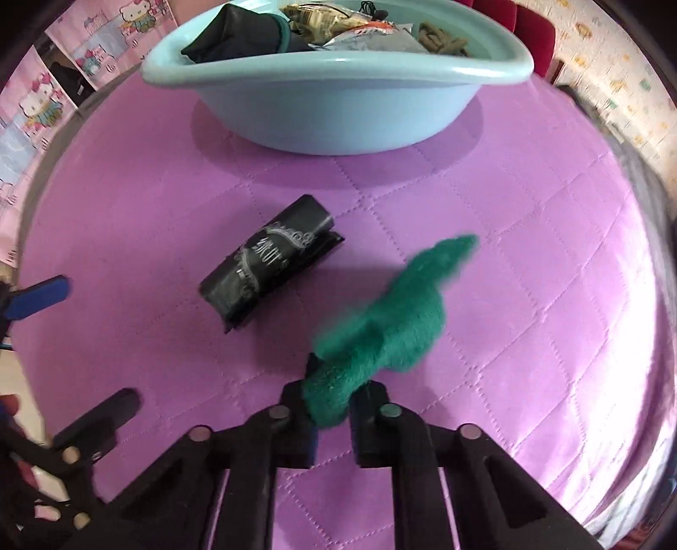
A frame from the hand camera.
Query: I'd like to know the width of the black bag roll. Use a full sentence.
Result: The black bag roll is approximately 26 mm in width.
Query: Which is more close to camera, the black bag roll or the blue basin? Use a full sentence.
Result: Measured from the camera, the closer of the black bag roll and the blue basin is the blue basin.
